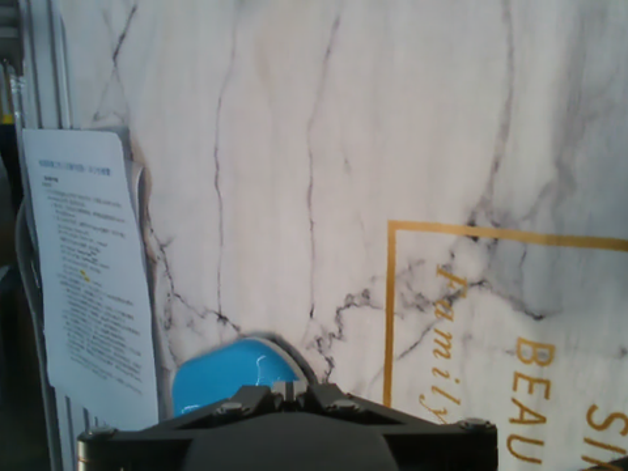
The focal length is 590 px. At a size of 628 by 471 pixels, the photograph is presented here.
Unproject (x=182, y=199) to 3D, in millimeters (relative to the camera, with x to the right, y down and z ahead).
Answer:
(-103, -28, 458)

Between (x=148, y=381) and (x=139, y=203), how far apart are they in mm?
168

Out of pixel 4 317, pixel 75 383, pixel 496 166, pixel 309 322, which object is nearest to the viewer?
pixel 496 166

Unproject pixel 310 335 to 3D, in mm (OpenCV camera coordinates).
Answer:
(-2, 68, 400)

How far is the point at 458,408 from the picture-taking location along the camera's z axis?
0.336 meters

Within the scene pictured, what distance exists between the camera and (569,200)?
0.889 feet

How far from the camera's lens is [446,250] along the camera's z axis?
318mm

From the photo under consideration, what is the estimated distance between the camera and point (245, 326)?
0.444m

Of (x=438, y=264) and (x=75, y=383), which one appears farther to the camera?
(x=75, y=383)

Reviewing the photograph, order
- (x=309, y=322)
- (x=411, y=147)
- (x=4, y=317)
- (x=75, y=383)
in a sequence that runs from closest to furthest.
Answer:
(x=411, y=147), (x=309, y=322), (x=75, y=383), (x=4, y=317)

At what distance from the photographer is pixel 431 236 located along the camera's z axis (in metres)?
0.322

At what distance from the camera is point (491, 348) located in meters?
0.314

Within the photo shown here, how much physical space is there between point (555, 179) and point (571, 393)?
0.104m

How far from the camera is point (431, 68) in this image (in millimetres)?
299

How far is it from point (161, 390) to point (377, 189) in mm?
315

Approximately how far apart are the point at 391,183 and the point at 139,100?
0.786ft

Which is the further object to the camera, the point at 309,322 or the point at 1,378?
the point at 1,378

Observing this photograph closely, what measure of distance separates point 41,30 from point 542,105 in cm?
46.4

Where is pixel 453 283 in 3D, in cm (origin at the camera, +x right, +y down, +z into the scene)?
(7.5, 2.6, 31.9)

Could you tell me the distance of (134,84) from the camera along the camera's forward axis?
465 millimetres

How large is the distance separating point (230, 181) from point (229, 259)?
60 millimetres

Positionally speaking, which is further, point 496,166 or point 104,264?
point 104,264

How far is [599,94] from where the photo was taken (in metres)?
0.253
